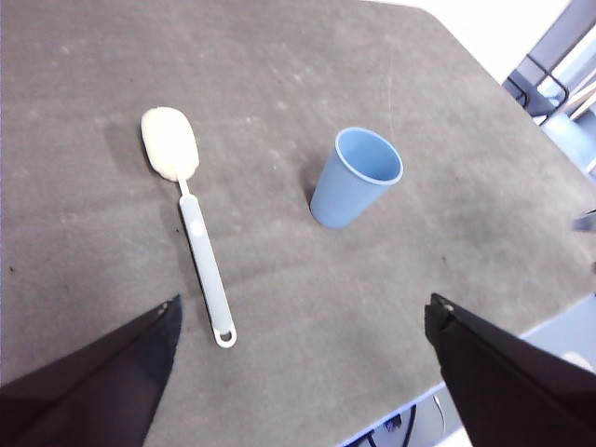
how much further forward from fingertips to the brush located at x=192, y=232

0.285 m

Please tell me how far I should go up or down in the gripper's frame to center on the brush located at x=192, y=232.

Down by 0.087 m

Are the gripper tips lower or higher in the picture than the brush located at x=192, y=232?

Lower

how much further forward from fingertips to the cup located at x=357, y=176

0.303 m

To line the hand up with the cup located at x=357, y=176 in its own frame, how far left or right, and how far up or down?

Right by 0.053 m and down by 0.033 m

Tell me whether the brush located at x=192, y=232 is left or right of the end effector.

Left

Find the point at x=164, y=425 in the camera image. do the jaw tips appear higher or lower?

Higher

